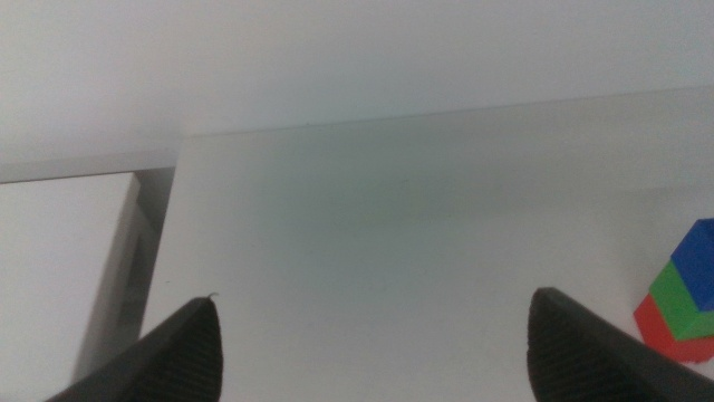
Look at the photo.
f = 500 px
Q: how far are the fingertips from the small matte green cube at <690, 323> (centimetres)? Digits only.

37.2

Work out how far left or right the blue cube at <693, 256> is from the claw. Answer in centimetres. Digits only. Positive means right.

+24.4

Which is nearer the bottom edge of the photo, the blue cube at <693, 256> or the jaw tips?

the jaw tips

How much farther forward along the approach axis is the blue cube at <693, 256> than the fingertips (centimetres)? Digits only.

23.4

